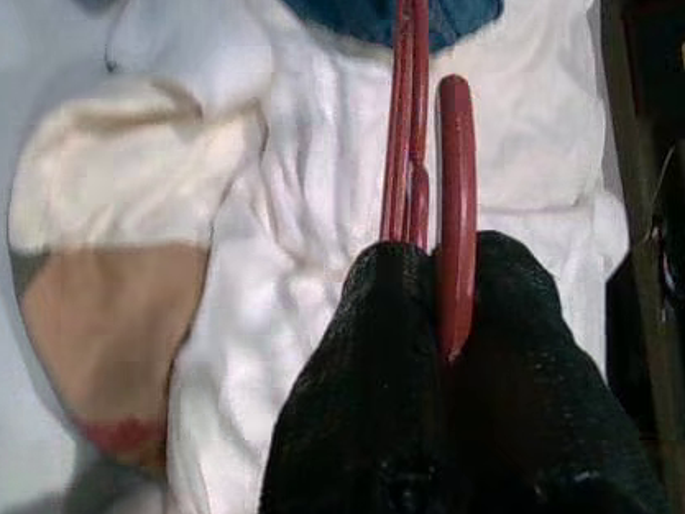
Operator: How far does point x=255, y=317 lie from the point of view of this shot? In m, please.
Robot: 0.281 m
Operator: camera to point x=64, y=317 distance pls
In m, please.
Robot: 0.229 m
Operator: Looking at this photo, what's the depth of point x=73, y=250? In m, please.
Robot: 0.229 m
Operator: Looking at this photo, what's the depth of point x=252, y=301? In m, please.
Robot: 0.279 m
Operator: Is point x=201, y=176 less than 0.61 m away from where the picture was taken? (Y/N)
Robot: Y
